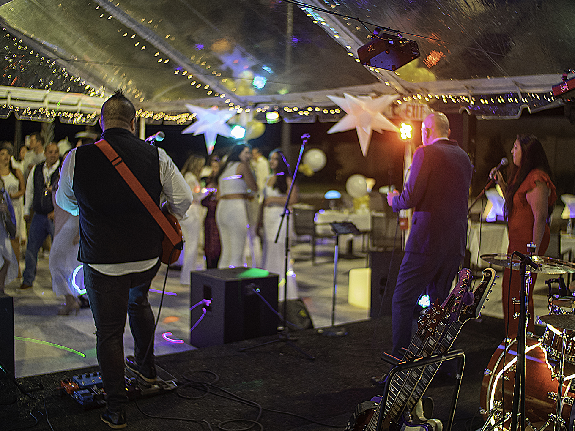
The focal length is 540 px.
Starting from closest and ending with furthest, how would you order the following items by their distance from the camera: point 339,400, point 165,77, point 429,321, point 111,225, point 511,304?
point 429,321, point 111,225, point 339,400, point 511,304, point 165,77

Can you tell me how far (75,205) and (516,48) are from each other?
3344 mm

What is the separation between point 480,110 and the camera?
5.03 m

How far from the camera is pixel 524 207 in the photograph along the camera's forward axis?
4.27 metres

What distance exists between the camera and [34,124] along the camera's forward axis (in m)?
5.37

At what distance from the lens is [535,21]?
12.1 ft

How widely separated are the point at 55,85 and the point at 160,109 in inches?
62.2

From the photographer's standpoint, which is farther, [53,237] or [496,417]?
[53,237]

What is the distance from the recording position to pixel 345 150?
20.5 m

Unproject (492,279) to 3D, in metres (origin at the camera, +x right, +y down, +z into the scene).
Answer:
(0.89, 0.28, 2.34)

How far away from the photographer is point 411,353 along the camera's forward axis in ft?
8.05

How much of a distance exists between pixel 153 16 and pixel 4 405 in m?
3.15

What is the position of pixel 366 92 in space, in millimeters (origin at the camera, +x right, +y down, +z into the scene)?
(794, -1236, 5411)

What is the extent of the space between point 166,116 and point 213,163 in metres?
1.85

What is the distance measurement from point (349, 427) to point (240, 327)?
2.10 metres

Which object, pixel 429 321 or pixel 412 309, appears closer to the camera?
pixel 429 321

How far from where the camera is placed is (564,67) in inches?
164

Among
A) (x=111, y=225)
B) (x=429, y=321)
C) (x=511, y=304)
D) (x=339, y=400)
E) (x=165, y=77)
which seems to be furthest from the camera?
(x=165, y=77)

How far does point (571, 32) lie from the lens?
3.71 metres

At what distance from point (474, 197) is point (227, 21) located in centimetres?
815

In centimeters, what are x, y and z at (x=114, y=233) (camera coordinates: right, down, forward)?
(-93, 10, 291)

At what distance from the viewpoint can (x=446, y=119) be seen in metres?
3.80
